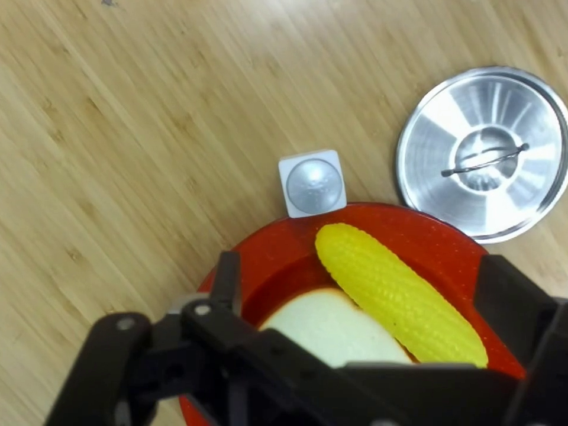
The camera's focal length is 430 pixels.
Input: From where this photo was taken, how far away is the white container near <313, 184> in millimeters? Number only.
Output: 243
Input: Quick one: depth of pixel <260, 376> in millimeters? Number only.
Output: 86
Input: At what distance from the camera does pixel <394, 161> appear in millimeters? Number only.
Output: 301
